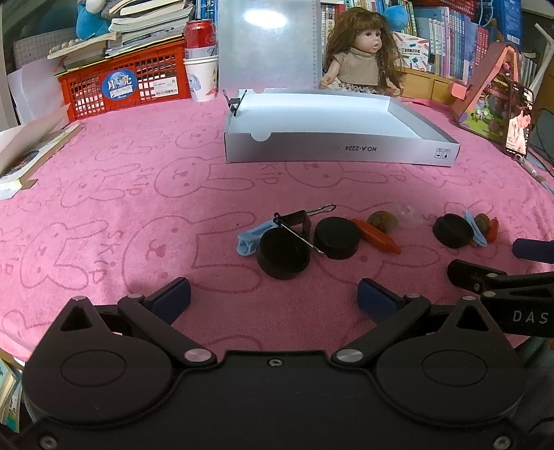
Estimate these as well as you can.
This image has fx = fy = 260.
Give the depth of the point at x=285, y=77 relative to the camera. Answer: ~0.49m.
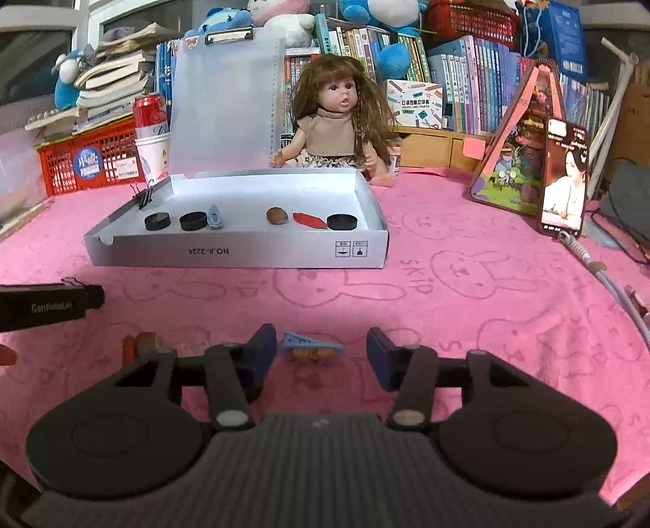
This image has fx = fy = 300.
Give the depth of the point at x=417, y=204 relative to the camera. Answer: ~0.41m.
